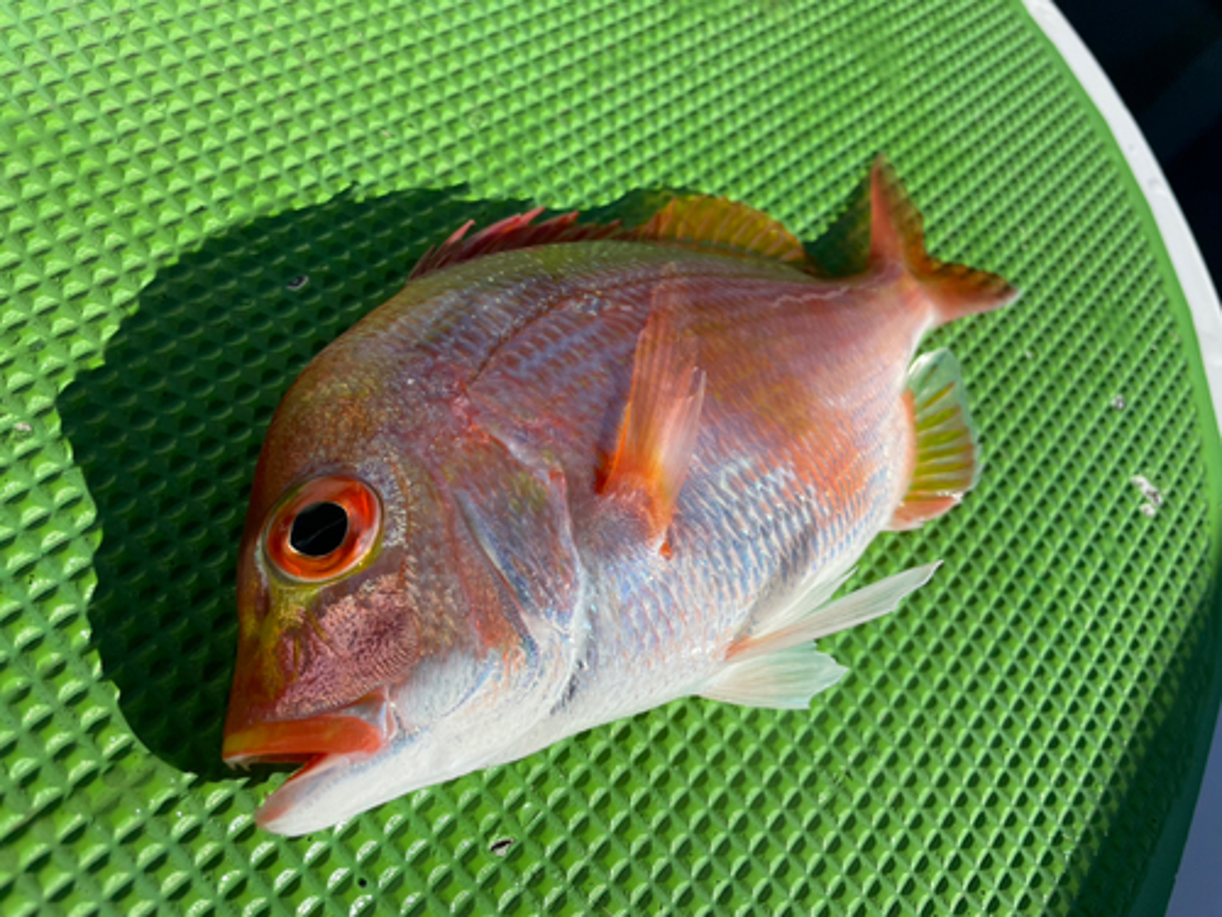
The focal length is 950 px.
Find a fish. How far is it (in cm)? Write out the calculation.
Pixel: (590, 487)
Endpoints: (230, 700), (993, 275)
Apparent span = √((993 − 230)² + (700 − 275)²) = 873 px
Actual span ≈ 16.5 cm
Distance from the camera = focal length × actual span / apparent span = 950 × 16.5 / 873 = 18.0 cm
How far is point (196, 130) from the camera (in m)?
0.245
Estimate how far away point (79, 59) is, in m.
0.241
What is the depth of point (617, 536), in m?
0.175
